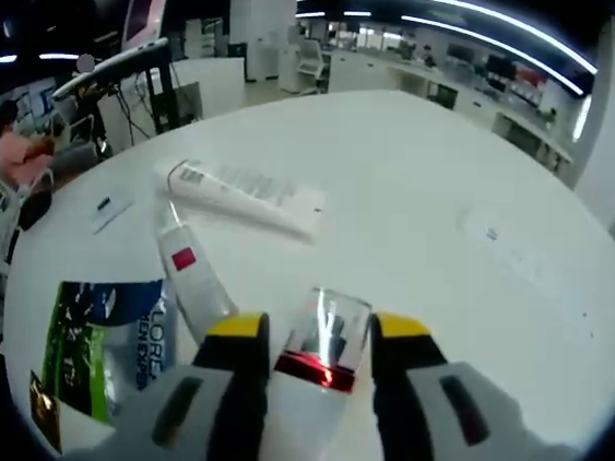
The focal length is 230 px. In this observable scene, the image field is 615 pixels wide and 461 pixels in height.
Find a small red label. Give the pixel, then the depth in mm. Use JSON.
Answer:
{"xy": [184, 256], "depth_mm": 131}

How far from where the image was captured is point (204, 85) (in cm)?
139.1

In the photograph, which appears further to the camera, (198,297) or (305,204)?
(305,204)

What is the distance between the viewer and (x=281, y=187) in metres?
0.211

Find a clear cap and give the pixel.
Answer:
(320, 340)

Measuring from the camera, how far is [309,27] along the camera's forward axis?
10.694 feet

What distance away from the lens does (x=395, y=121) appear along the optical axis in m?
0.405

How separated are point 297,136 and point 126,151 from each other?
12.36 inches

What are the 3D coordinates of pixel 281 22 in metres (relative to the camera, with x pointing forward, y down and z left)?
(2.938, -3.849, 0.544)

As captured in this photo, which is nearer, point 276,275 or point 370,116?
point 276,275

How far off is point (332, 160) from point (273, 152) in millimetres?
77

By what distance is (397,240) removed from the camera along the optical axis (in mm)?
186

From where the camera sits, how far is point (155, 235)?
6.99 inches

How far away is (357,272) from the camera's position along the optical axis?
0.536 feet

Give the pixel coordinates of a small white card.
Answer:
(108,207)

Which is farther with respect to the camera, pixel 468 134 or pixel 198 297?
pixel 468 134

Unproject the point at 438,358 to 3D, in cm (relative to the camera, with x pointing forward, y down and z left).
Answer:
(6.5, 4.8, -4.7)

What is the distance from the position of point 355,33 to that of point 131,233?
4.899 metres

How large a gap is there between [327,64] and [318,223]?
10.261 feet

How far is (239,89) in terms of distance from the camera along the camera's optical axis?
61.67 inches
